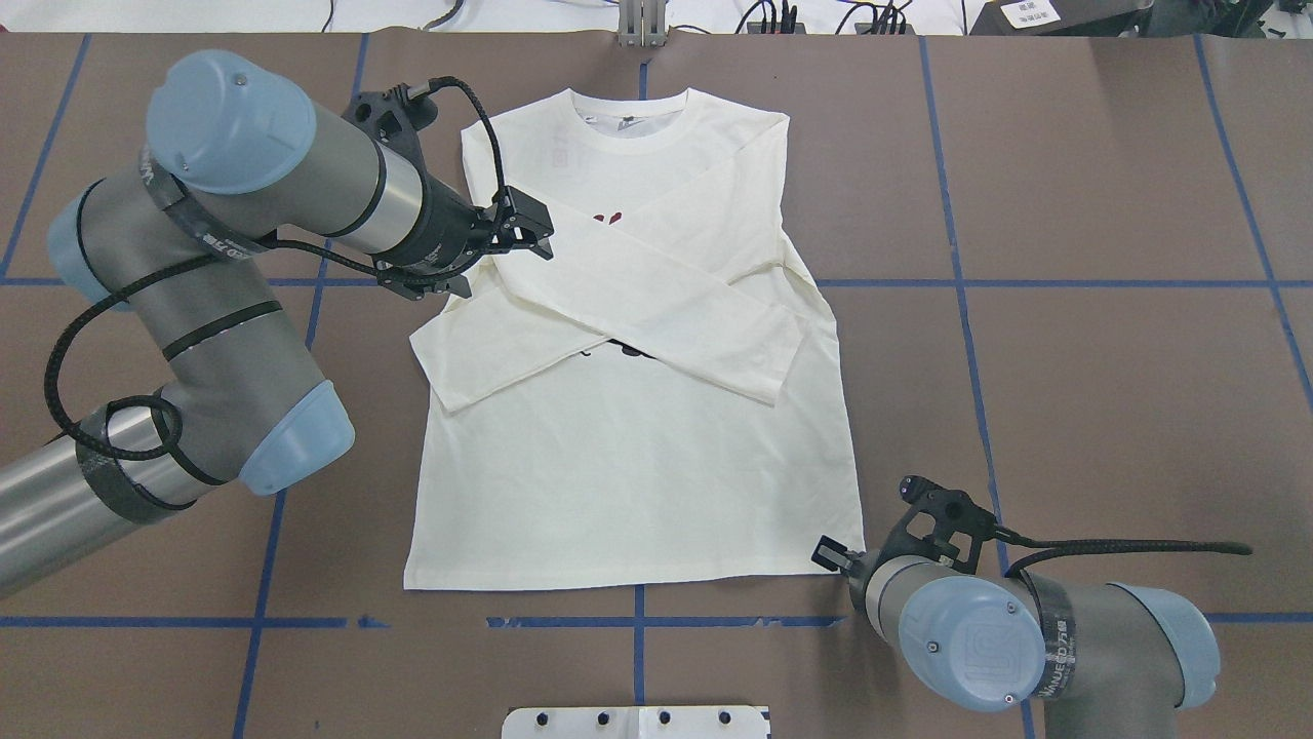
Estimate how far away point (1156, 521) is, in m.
0.80
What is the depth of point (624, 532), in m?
0.79
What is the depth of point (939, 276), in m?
0.90
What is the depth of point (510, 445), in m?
0.82
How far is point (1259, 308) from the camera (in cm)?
89.7
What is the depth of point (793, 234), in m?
0.92
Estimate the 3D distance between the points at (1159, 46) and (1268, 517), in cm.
67.6
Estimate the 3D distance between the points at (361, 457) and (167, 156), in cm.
49.4
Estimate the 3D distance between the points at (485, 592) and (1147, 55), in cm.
115.2
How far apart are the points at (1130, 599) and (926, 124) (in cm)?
71.6
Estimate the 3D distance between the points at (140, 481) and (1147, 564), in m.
0.93
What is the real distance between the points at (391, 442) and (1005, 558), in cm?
69.9
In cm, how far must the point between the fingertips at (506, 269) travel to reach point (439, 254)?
14.0
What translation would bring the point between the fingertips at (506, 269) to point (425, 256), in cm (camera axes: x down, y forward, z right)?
1.0, -14.6, -2.9
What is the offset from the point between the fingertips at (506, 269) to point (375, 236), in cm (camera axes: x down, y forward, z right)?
0.4, -19.1, -4.8
